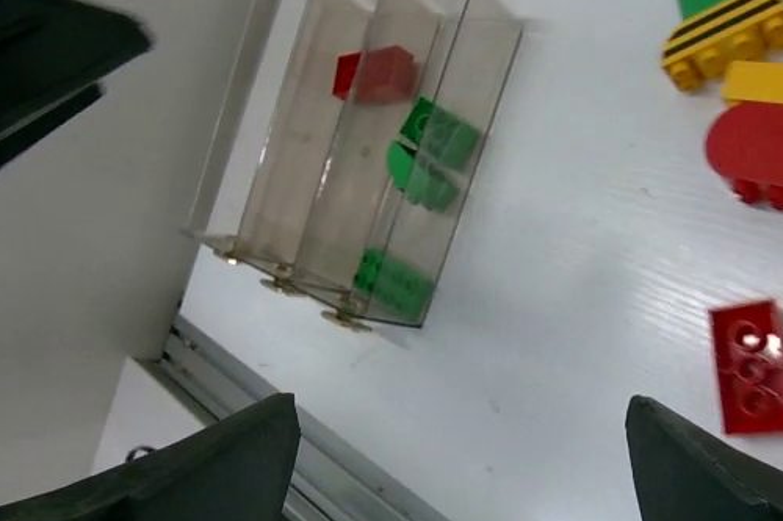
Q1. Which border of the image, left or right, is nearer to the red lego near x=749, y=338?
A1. right

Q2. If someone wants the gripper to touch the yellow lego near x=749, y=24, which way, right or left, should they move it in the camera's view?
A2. right

